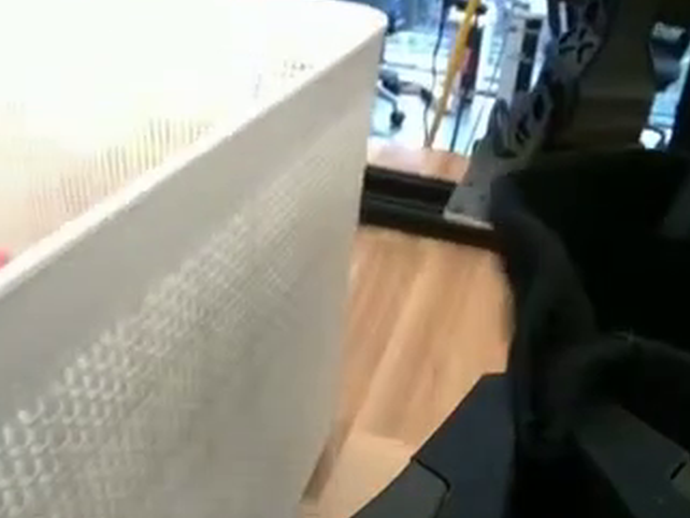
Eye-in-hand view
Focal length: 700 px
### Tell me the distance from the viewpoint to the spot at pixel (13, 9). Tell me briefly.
34.9 cm from the camera.

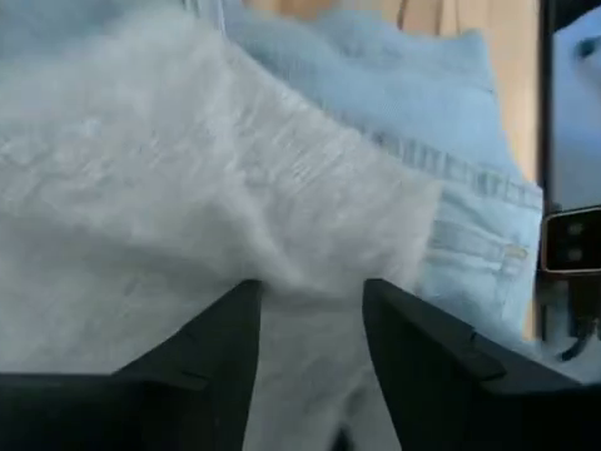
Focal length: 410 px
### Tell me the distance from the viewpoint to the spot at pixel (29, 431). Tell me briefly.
3.4 cm from the camera.

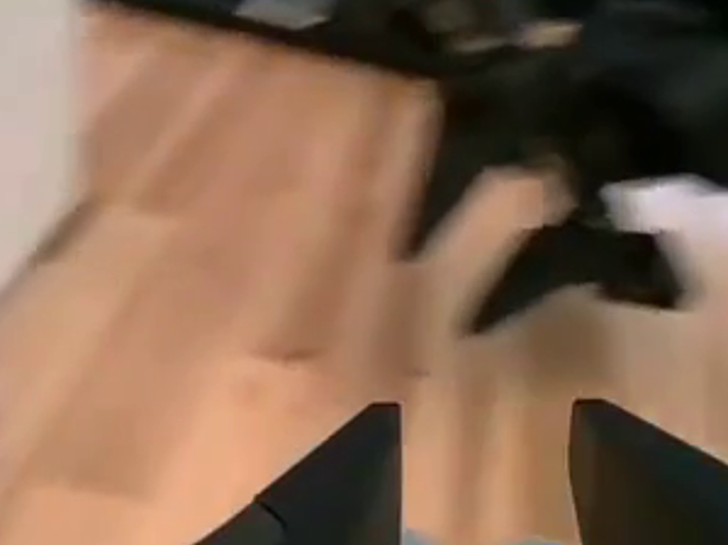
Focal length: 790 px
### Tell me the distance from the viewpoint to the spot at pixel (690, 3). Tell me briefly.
32.6 cm from the camera.

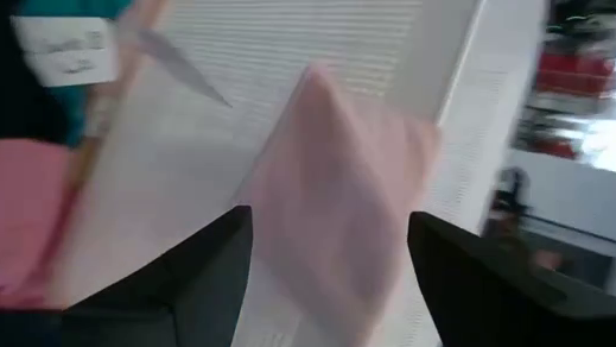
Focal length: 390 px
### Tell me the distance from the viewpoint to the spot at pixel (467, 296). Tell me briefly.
7.7 cm from the camera.

